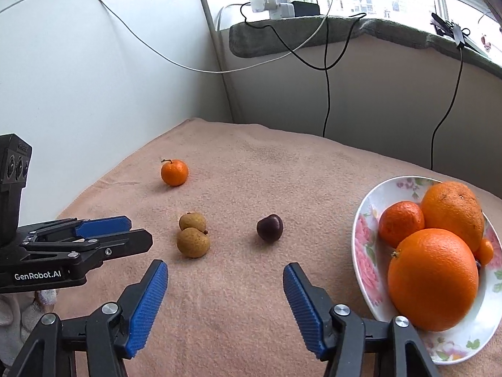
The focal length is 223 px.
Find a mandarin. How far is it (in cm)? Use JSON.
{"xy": [174, 173], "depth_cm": 28.0}
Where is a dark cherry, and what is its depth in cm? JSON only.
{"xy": [270, 226], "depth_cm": 18.7}
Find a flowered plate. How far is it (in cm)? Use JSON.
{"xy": [366, 230], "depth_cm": 14.8}
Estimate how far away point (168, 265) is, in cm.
19.7
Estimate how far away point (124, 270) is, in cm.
20.4
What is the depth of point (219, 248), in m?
0.204
